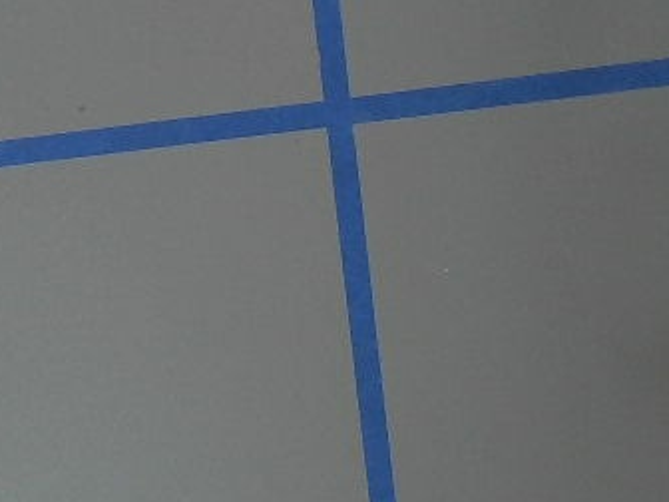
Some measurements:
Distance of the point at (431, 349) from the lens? about 36 cm
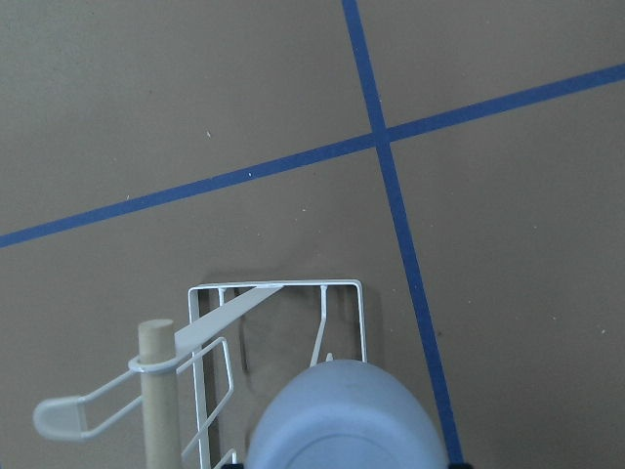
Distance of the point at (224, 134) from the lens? about 34 cm
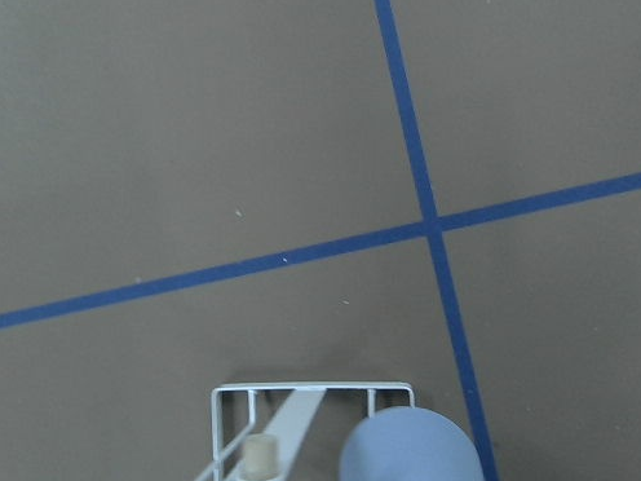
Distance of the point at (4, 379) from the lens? about 44 cm
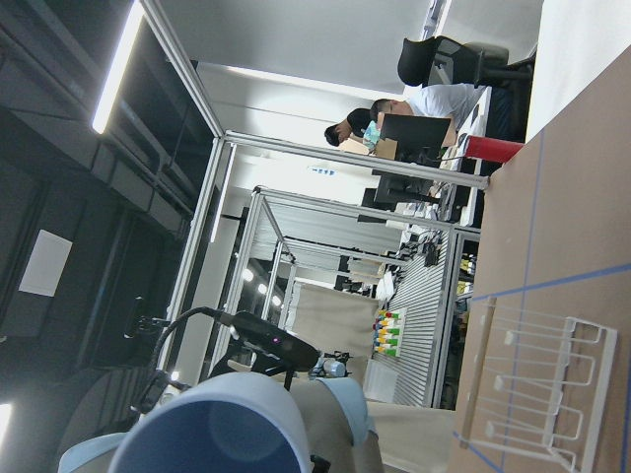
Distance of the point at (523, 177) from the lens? about 120 cm
